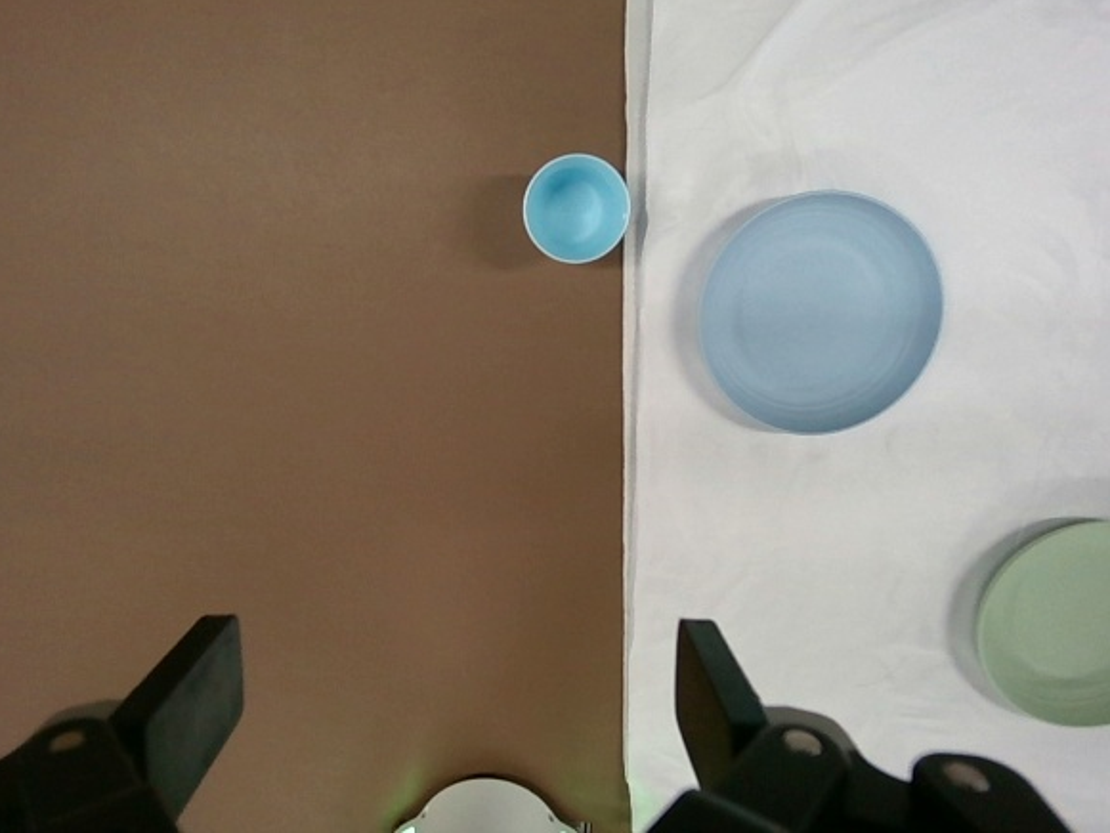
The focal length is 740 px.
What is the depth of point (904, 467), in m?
0.641
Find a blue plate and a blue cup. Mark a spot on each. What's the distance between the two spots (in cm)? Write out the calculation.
Blue plate: pixel (824, 302), depth ≈ 61.2 cm
Blue cup: pixel (577, 201), depth ≈ 59.3 cm
Difference in the image plane ≈ 22.1 cm
Depth difference = 61.2 − 59.3 = 1.9 cm
Total distance = √(difference in the image plane² + depth difference²) = √(22.1² + 1.9²) = 22.2 cm
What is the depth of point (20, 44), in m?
0.597
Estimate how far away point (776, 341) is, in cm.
62.0
